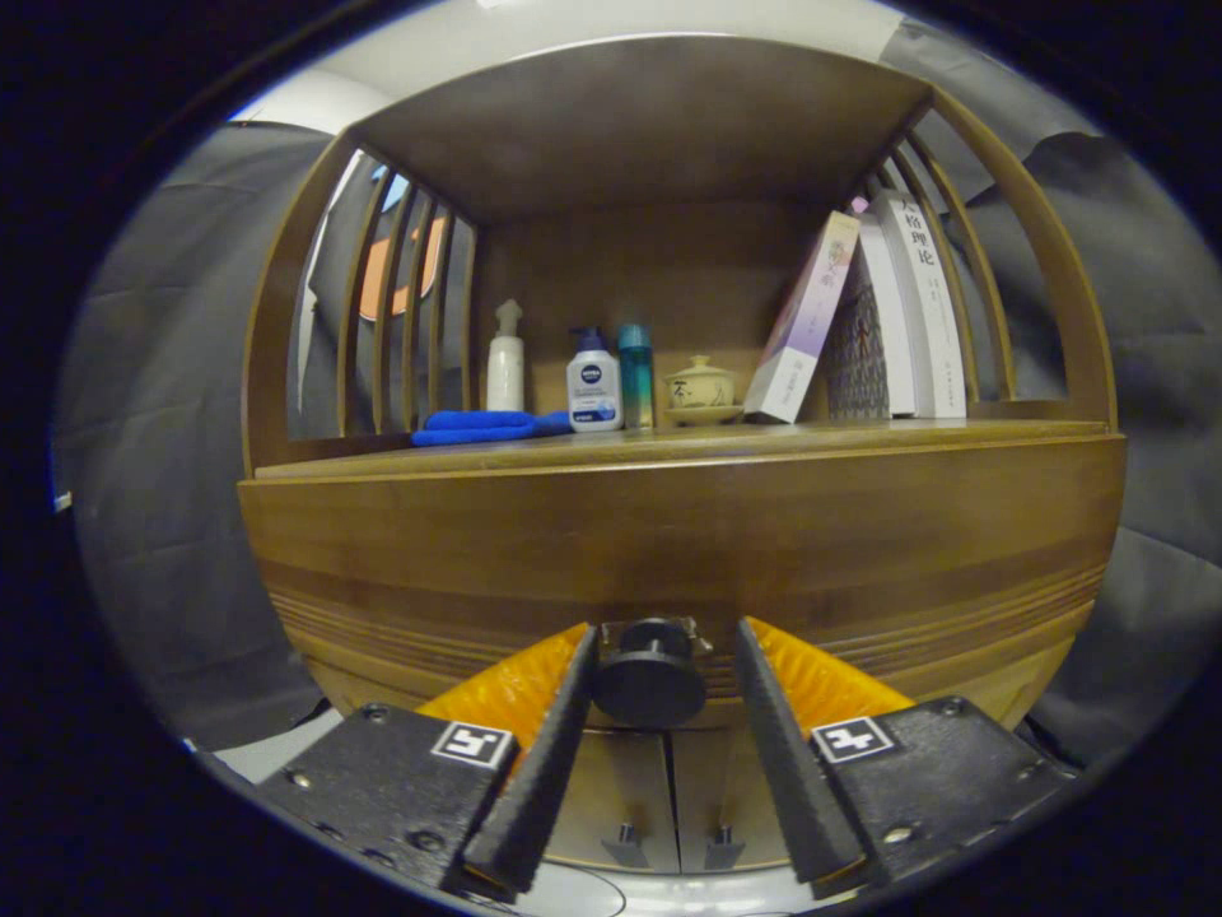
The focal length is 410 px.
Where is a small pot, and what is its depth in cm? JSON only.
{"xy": [696, 386], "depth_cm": 40.6}
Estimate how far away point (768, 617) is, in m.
0.143
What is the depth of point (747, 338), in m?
0.475
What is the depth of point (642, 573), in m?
0.143
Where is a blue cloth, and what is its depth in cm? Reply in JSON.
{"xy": [453, 428], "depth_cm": 35.7}
